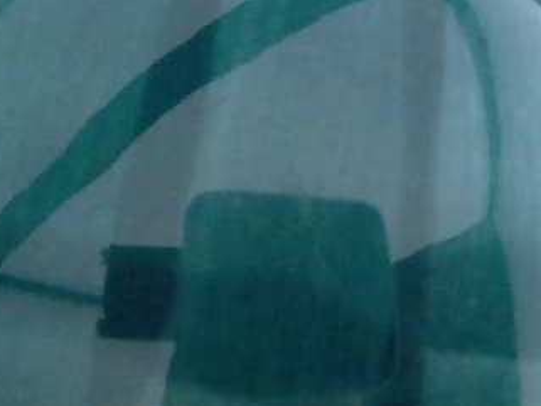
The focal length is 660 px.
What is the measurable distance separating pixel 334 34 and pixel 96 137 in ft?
0.081

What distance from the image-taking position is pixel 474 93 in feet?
0.209

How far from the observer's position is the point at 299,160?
60 mm

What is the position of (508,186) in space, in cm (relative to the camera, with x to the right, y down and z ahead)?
(2.3, -0.2, 6.2)

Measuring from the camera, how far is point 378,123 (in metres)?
0.061

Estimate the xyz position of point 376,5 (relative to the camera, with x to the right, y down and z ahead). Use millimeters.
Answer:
(11, -20, 65)

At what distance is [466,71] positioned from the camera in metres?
0.064

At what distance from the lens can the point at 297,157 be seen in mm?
60

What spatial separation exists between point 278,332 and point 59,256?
0.020 metres

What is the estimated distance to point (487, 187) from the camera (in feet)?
0.203

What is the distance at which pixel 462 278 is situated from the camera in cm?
6.0

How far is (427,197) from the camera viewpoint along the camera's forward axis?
6.0 cm

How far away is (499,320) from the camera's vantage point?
61 mm

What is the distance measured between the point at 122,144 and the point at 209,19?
0.015m

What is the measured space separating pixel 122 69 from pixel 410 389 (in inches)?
1.55

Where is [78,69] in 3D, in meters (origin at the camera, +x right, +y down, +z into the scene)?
(-0.018, -0.013, 0.062)

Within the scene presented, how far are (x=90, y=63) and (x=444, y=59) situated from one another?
0.113 feet
